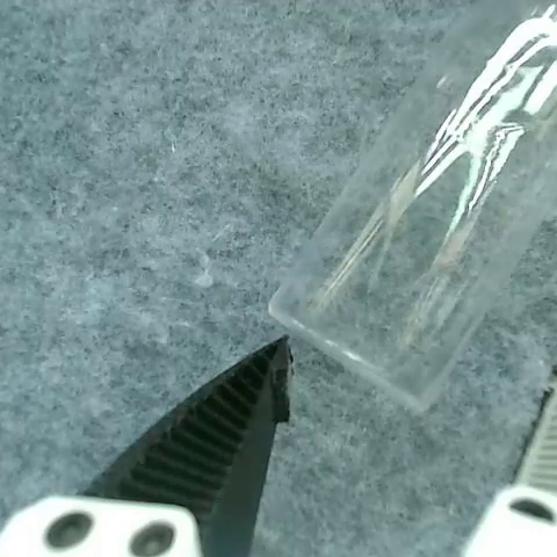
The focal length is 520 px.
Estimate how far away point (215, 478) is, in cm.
8.8
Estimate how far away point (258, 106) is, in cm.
14.7
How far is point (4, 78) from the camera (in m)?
0.154
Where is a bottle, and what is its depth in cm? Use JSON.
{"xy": [390, 289], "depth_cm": 13.8}
